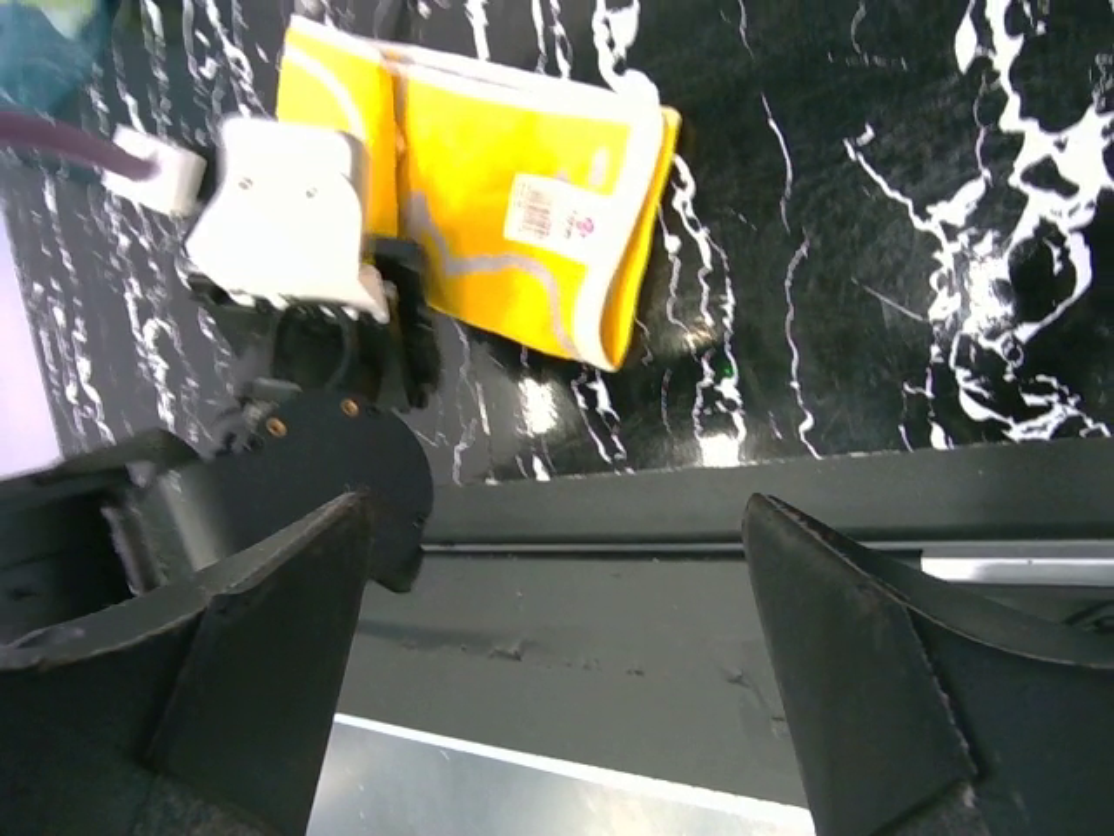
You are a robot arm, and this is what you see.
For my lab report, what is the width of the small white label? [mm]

30

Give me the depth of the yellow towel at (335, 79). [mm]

334

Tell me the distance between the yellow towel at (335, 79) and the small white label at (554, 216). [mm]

134

